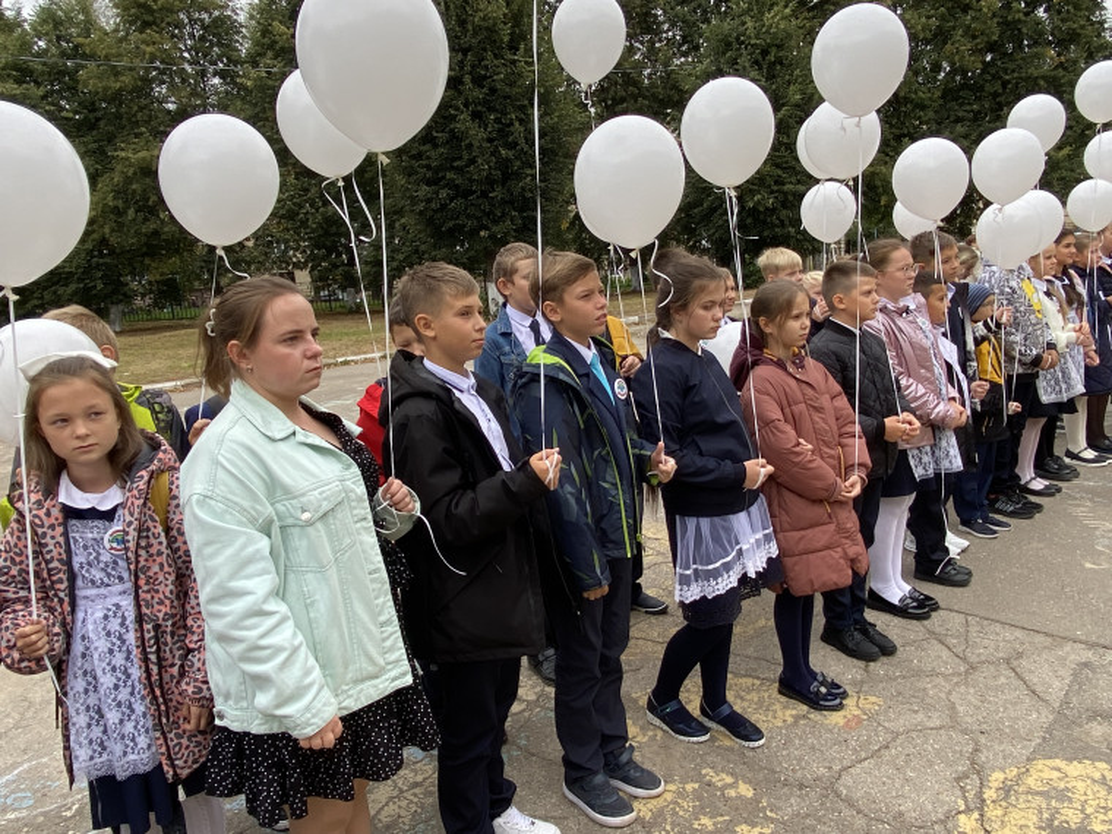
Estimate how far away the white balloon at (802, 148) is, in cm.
449.6
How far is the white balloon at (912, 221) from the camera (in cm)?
596.5
